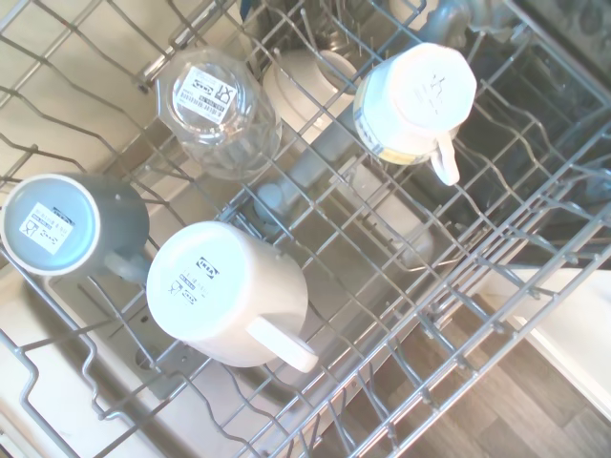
Query: open gripper how much for the barcode sticker at (204, 94)?
Result: 3.1 centimetres
